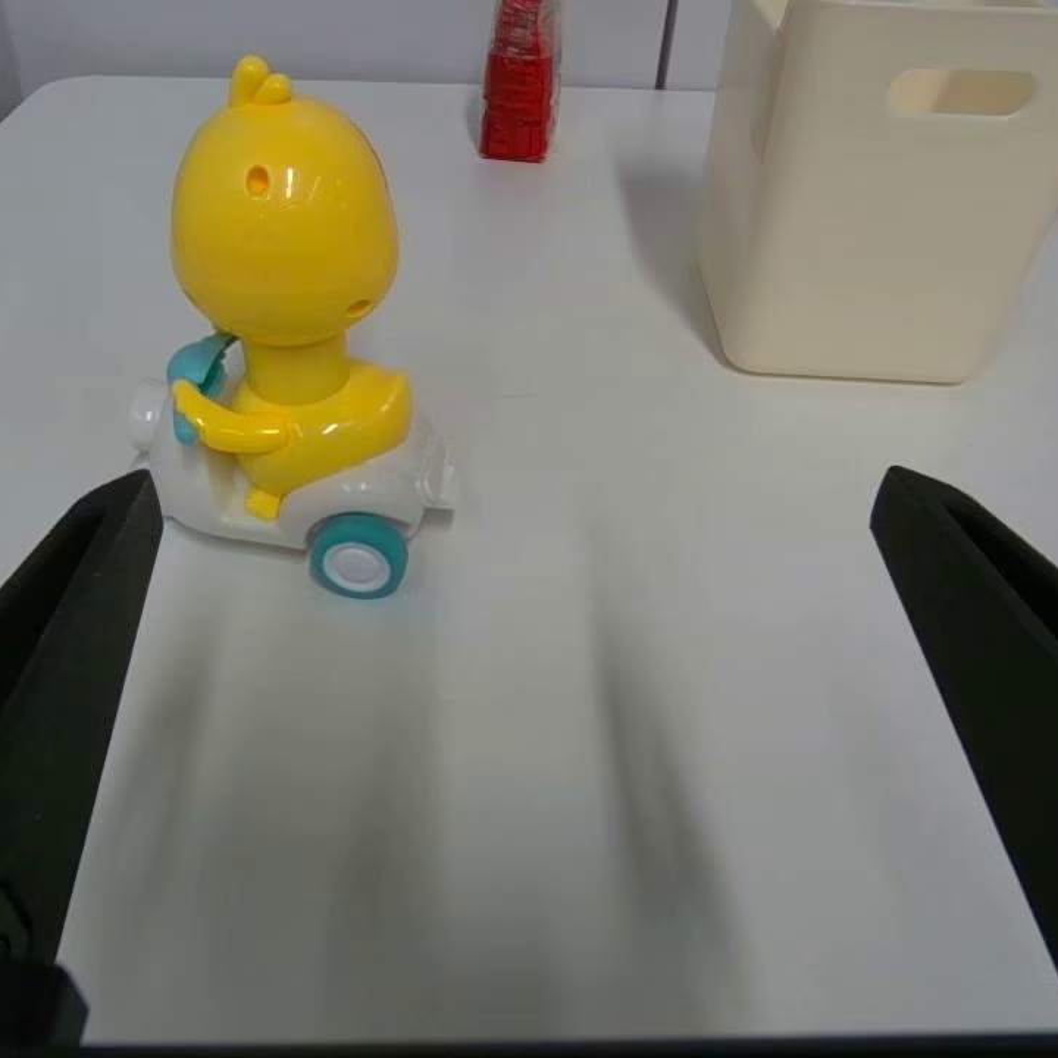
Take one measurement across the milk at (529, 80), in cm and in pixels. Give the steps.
Actual span ~ 3.6 cm
Endpoints: (483, 78), (556, 82)
Span in the image = sqrt((556 - 483)**2 + (82 - 78)**2) = 73 px
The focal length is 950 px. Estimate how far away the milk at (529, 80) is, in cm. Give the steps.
Depth = focal length * actual span / span in the image = 950 * 3.6 / 73 = 46.8 cm
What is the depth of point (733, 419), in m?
0.321
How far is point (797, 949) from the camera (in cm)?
18.6
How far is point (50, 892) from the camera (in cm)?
8.3
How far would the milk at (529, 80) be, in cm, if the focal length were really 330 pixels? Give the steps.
Depth = focal length * actual span / span in the image = 330 * 3.6 / 73 = 16.3 cm
